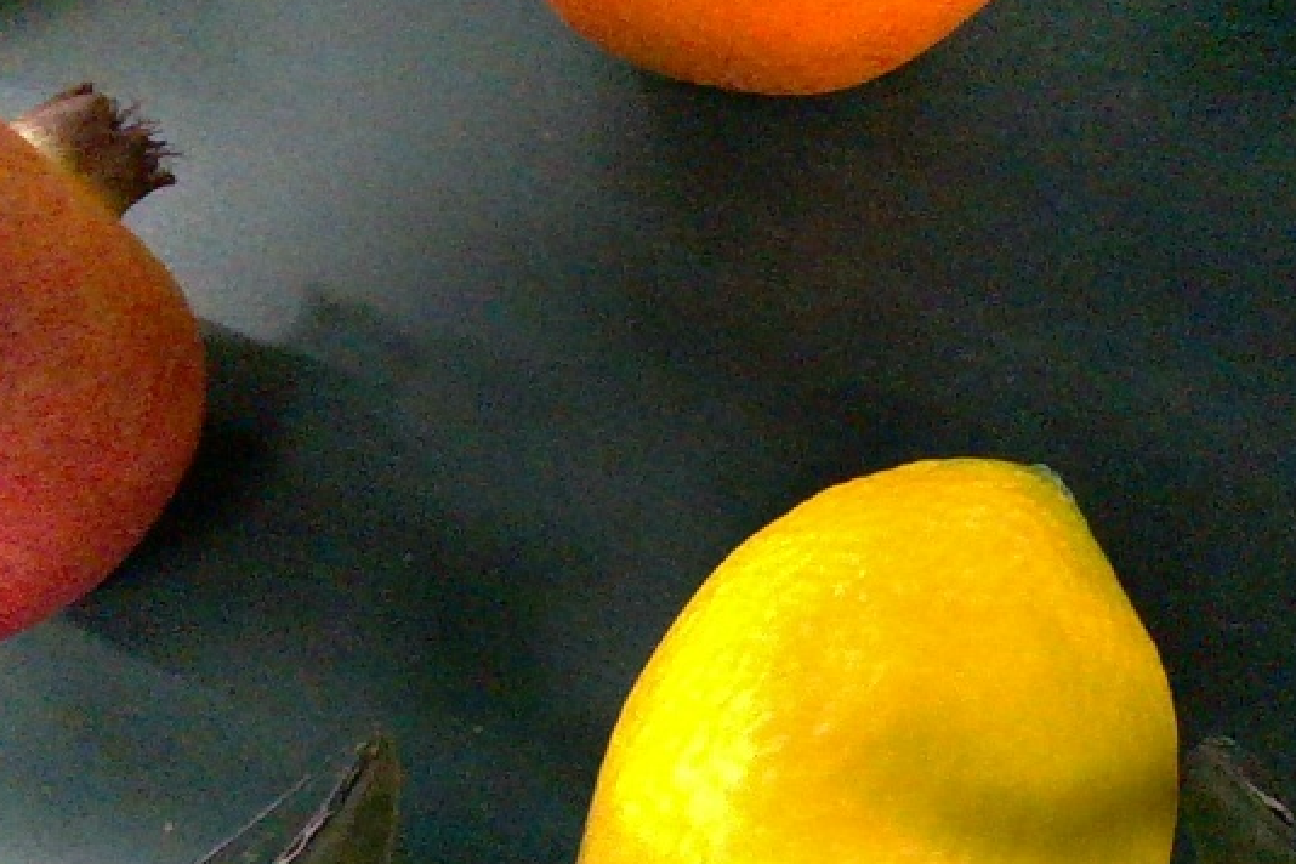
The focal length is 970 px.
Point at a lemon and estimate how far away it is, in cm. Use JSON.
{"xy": [872, 802], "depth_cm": 8.0}
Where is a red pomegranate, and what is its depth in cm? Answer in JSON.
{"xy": [37, 379], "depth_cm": 9.4}
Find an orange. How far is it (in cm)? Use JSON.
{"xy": [763, 10], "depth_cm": 11.0}
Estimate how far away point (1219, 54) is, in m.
0.150
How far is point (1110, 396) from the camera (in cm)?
14.0
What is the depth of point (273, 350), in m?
0.144
